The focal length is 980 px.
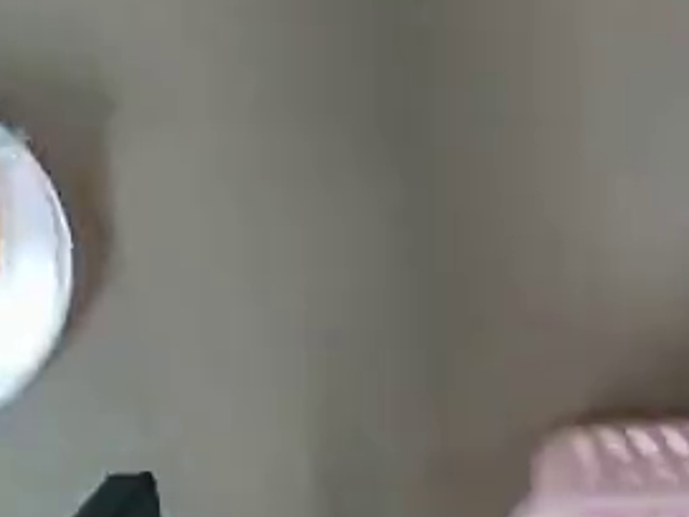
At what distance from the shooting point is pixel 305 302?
57.5 cm

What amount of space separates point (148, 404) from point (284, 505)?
98 mm

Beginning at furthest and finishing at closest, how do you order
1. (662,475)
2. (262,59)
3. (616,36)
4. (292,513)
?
(292,513)
(262,59)
(616,36)
(662,475)

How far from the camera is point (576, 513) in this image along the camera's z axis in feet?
1.366

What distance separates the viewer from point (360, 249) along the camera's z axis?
564 mm

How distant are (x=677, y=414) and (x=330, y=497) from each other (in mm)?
204

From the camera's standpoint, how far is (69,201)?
1.925ft

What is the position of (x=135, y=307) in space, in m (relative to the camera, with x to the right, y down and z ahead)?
(-0.116, 0.026, 0.592)

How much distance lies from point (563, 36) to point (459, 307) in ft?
0.536

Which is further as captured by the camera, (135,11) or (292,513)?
(292,513)

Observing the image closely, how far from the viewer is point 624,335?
548 mm

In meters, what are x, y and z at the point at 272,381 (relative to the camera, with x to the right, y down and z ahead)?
(-0.038, 0.068, 0.586)

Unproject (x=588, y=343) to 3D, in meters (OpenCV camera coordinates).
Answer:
(0.139, 0.048, 0.552)

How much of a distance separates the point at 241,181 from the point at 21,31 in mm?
149

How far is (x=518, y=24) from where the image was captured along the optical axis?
52.5 centimetres

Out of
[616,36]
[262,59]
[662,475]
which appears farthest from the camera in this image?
[262,59]

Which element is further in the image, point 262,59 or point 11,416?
point 11,416

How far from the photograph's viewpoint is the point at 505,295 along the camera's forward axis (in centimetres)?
55.5

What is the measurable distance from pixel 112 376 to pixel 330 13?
24.2 cm

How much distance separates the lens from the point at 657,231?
534 millimetres

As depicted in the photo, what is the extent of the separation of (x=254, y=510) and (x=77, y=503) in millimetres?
103

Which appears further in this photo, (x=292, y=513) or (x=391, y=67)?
(x=292, y=513)

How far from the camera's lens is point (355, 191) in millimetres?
558
